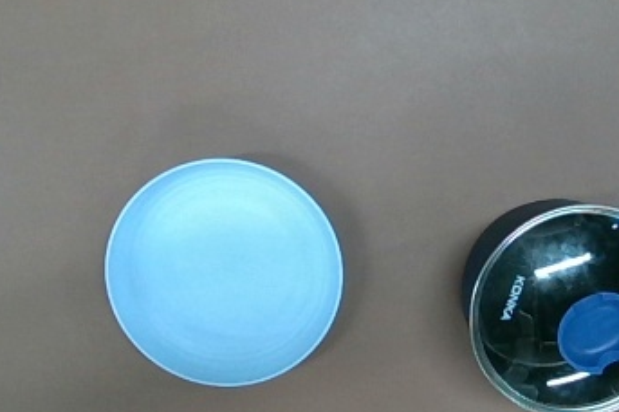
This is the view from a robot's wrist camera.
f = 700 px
The depth of the blue plate is 0.613 metres.
The width across the blue plate works out to 0.201 metres.
